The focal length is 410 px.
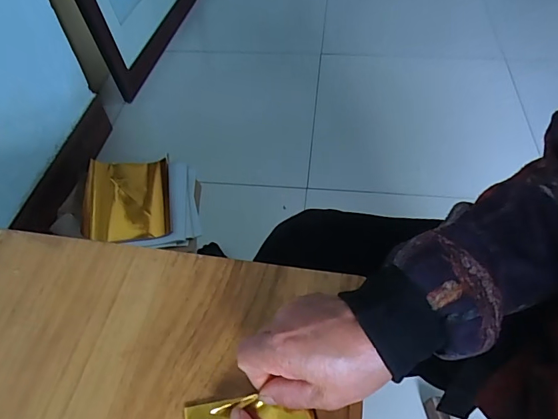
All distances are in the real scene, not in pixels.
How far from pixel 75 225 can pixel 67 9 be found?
0.53 meters

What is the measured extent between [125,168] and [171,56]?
48.3 centimetres

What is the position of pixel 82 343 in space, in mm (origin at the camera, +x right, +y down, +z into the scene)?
(-161, 110, 342)

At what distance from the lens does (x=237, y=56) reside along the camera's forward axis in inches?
51.74

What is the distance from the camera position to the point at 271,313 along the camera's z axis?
352 millimetres

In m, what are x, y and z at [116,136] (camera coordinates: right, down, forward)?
(-0.461, -0.207, 1.180)

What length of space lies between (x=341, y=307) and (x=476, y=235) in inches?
3.90

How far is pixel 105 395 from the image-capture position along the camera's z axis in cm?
31.6

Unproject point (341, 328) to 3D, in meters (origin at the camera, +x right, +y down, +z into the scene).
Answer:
(0.040, 0.076, 0.266)

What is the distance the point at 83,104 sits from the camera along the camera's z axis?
3.372ft

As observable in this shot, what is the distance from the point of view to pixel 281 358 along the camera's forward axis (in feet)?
0.86

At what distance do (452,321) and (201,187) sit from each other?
2.764ft

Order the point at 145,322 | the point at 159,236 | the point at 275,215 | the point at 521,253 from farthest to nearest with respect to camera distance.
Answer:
1. the point at 275,215
2. the point at 159,236
3. the point at 145,322
4. the point at 521,253

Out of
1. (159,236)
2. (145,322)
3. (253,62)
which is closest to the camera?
(145,322)

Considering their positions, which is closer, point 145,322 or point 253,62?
point 145,322

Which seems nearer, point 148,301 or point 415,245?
point 415,245

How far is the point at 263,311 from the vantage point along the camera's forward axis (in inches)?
13.92

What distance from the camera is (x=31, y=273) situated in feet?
1.26

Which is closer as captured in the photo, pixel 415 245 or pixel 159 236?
pixel 415 245

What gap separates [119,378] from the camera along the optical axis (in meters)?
0.32

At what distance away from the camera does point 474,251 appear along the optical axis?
0.26m

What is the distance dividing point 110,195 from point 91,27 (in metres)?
0.46

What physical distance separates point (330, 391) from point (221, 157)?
43.50 inches
